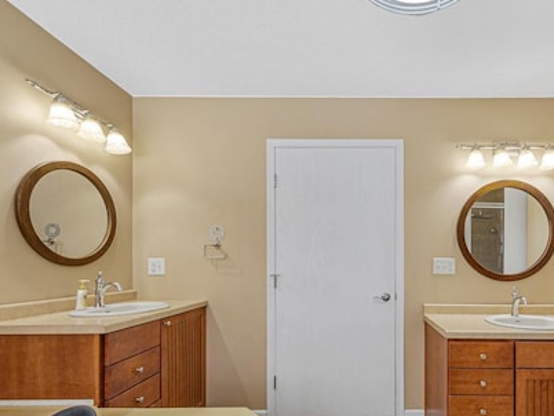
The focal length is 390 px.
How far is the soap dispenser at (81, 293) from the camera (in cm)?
208.5
